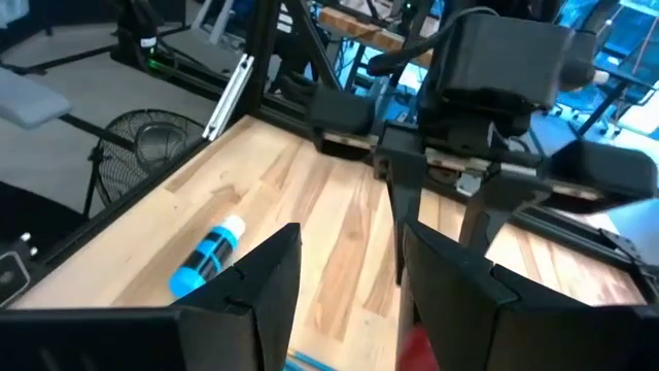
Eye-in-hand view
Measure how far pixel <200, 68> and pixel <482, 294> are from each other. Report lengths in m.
0.68 m
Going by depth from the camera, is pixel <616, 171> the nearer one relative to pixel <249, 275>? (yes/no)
No
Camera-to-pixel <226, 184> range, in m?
0.45 m
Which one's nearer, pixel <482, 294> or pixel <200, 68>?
Pixel <482, 294>
